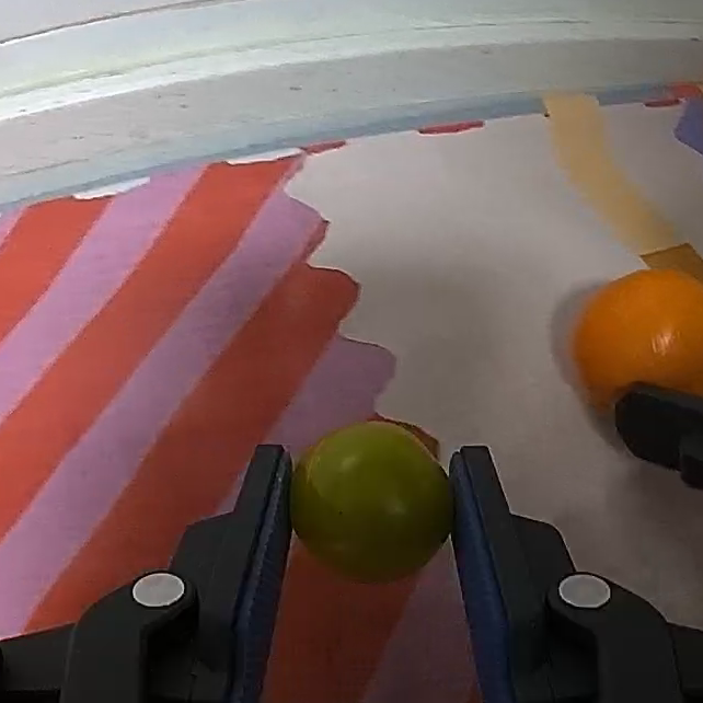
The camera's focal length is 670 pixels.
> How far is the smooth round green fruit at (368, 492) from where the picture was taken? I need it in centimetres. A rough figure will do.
The smooth round green fruit at (368, 492) sits 10 cm from the camera.
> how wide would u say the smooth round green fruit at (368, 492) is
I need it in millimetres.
The span of the smooth round green fruit at (368, 492) from edge to edge is 27 mm.
